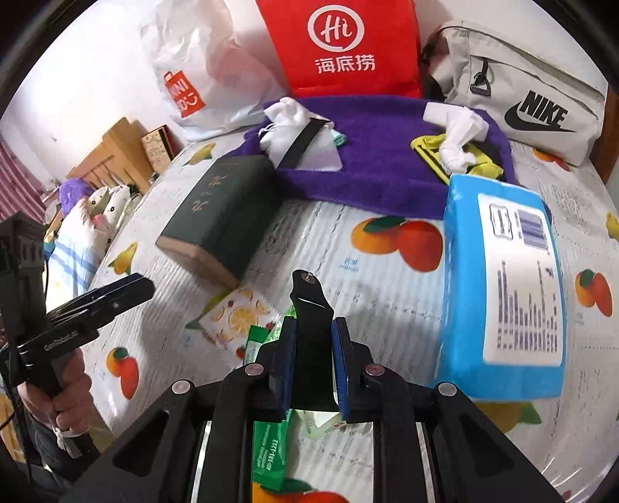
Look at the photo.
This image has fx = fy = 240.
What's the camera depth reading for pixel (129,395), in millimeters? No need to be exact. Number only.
178

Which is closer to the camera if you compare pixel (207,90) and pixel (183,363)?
pixel (183,363)

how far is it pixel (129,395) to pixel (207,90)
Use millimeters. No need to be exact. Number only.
455

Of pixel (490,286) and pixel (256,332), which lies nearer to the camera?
pixel (490,286)

